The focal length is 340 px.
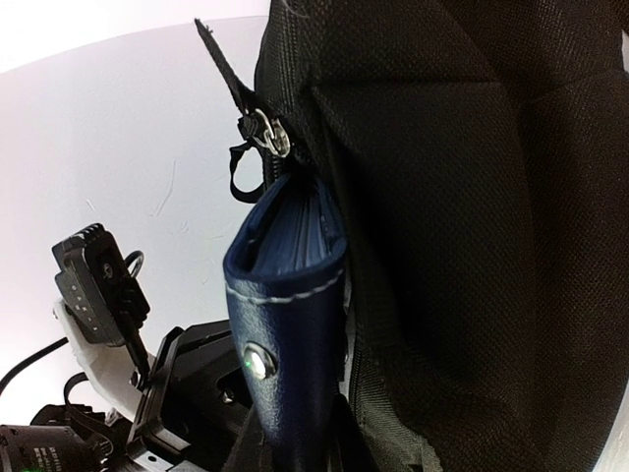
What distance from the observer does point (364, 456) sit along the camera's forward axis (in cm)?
6.2

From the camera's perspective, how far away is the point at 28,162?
1.874 feet

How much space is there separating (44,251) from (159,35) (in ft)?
1.78

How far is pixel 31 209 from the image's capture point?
1.905 feet

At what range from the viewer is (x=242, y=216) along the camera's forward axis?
2.225 ft

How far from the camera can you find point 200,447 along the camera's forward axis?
125mm

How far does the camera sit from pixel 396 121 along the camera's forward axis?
66 mm

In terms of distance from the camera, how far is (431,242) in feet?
0.23

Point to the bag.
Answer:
(472,246)

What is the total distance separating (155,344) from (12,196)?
48.4 cm

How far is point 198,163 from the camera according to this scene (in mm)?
655

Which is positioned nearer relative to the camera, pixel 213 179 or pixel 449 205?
pixel 449 205

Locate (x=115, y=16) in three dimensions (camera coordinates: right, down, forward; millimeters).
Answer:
(-392, -450, 514)

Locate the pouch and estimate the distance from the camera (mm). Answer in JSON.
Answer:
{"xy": [291, 324], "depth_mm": 53}

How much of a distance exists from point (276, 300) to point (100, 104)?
76.4 cm

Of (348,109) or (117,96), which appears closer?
(348,109)

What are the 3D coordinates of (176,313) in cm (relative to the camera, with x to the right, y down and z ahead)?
(-27.5, 16.1, 66.5)

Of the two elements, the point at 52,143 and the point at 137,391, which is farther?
the point at 52,143

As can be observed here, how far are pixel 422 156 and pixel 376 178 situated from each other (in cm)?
1.1
